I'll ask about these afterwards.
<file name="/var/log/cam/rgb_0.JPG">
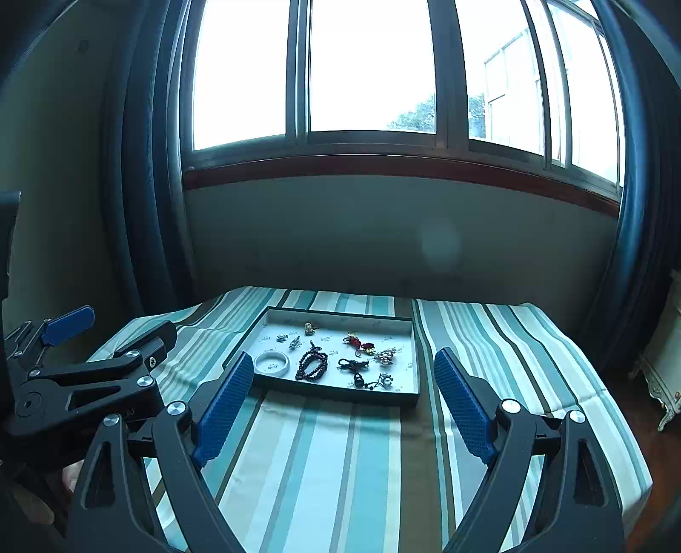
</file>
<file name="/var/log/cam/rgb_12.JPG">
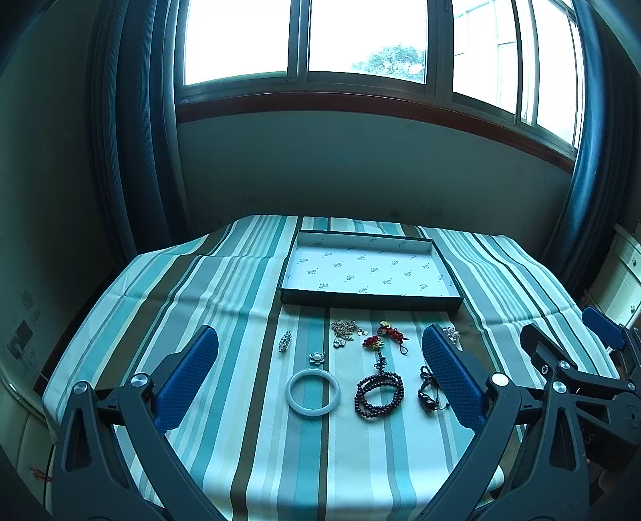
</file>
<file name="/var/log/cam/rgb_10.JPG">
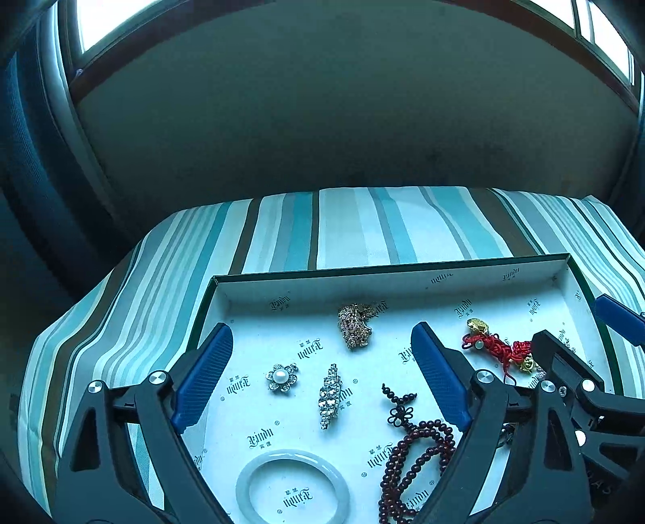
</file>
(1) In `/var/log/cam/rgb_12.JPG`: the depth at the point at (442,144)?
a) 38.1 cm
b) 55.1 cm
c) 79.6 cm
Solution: c)
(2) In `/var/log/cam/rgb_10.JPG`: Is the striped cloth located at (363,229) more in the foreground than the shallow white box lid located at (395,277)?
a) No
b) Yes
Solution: a)
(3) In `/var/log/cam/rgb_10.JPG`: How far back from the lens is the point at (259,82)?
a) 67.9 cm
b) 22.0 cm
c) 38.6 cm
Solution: c)
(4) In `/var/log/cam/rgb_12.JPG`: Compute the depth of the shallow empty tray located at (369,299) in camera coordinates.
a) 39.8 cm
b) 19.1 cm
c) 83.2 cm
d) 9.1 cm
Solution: a)
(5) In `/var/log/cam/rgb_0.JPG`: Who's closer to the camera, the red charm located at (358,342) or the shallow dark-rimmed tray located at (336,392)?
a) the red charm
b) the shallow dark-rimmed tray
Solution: b)
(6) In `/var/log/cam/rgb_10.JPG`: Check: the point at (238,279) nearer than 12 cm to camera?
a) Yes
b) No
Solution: b)
